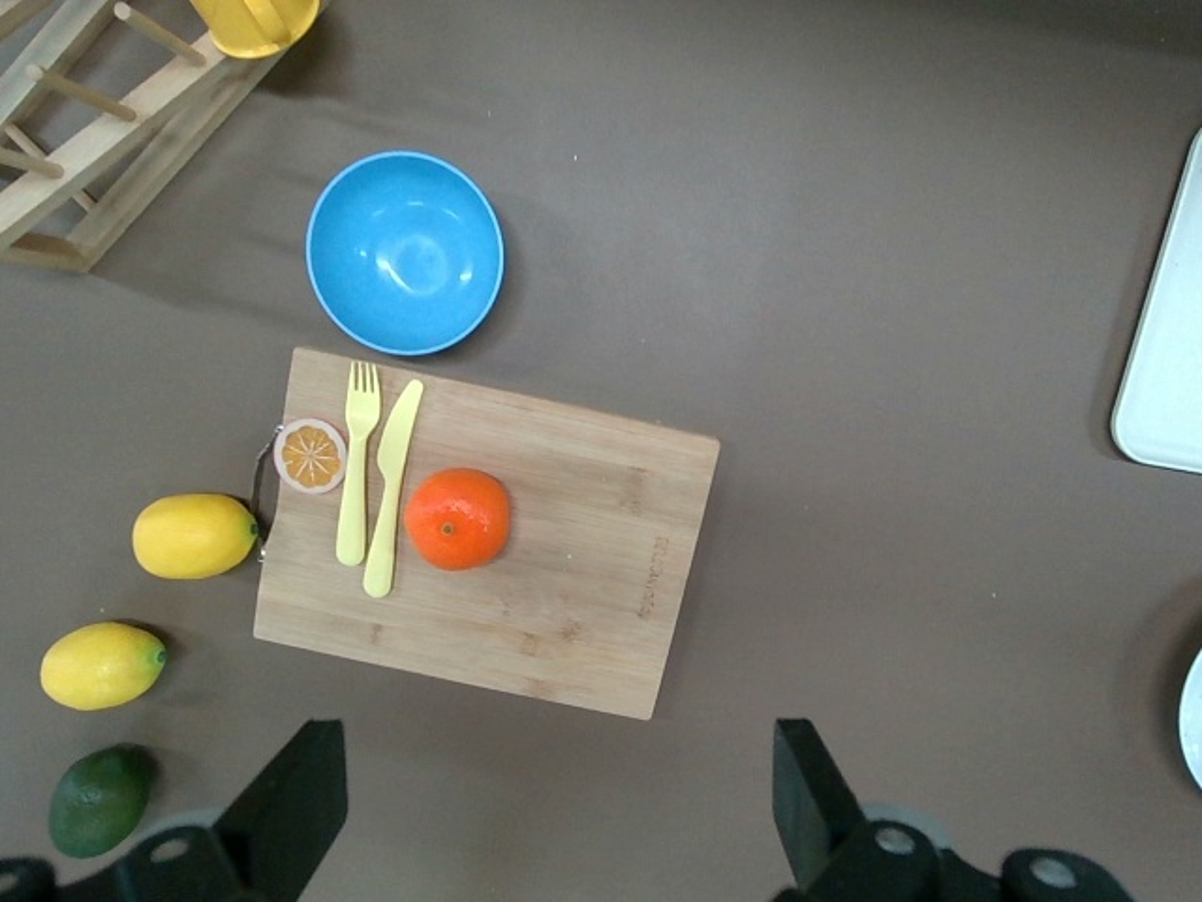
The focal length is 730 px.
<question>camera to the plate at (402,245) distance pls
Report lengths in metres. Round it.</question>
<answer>0.53 m</answer>
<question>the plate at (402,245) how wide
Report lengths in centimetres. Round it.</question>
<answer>13 cm</answer>
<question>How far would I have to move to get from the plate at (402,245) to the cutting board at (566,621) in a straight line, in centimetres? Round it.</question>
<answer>31 cm</answer>
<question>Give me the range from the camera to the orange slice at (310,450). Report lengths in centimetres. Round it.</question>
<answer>56 cm</answer>
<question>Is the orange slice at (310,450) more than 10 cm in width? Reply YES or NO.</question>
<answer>NO</answer>
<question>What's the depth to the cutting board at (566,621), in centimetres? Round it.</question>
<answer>59 cm</answer>
